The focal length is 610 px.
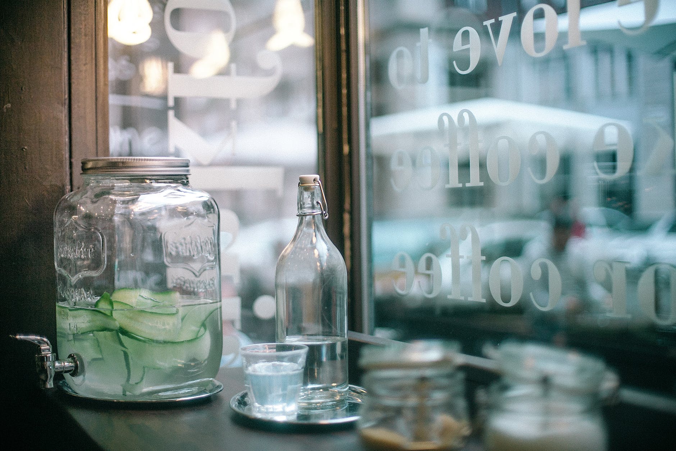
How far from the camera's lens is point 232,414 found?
0.87 meters

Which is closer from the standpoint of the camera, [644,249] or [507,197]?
[644,249]

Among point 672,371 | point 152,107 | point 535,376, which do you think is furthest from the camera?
point 152,107

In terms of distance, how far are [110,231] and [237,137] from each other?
412mm

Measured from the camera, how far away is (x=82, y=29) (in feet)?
3.71

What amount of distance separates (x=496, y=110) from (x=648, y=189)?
319 mm

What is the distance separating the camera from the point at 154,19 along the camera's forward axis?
119cm

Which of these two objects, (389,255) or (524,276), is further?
(389,255)

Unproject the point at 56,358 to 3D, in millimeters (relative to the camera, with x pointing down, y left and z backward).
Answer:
(236, 501, -1087)

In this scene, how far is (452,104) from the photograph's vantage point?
113cm

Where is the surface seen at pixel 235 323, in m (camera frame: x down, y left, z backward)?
(0.20, 0.21, -1.26)

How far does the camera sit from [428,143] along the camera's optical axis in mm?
1174

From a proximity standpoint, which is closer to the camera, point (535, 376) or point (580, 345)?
point (535, 376)

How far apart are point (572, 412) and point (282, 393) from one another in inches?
15.5

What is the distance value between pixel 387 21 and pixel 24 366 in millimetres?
967

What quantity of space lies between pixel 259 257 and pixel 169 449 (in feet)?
1.91

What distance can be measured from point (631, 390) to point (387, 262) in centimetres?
57

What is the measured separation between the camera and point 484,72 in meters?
1.06

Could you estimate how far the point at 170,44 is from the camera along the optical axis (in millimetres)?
1211

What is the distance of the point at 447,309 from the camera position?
3.69ft

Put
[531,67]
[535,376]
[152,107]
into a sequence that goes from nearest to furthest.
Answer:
[535,376] → [531,67] → [152,107]

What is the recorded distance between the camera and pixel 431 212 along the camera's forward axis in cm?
117

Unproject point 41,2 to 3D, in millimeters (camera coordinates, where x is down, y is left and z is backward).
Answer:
(-403, 537, -1107)
